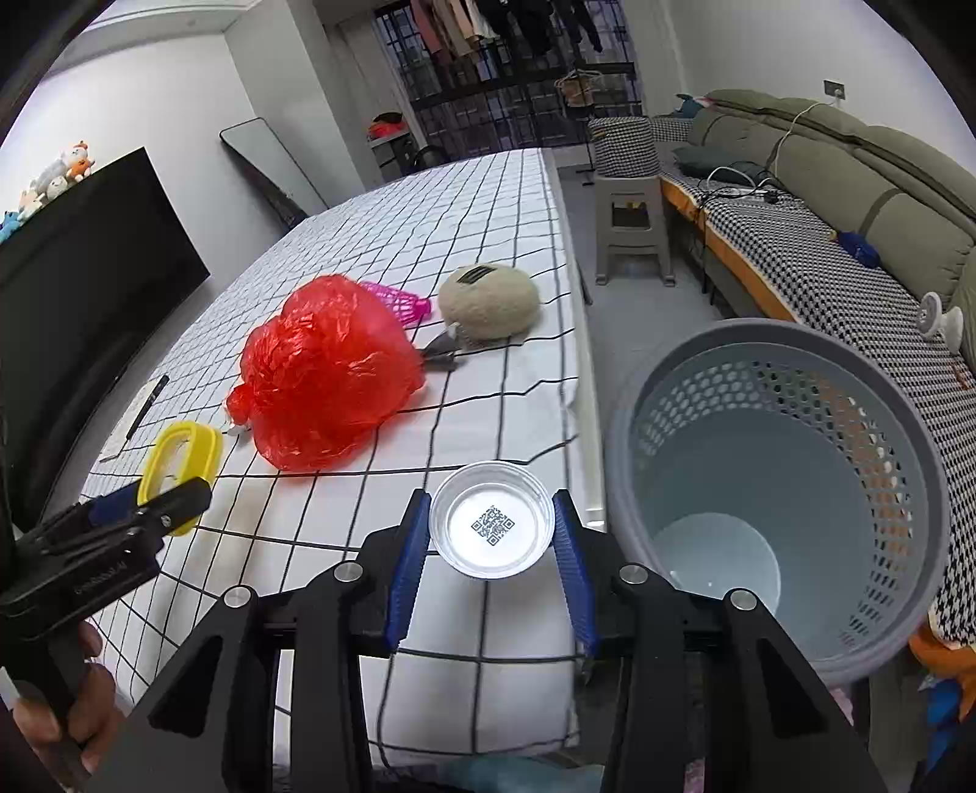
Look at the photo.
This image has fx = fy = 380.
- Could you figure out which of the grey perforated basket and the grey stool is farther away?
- the grey stool
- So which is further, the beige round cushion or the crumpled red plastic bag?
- the beige round cushion
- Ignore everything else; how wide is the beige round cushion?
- ~6.8 centimetres
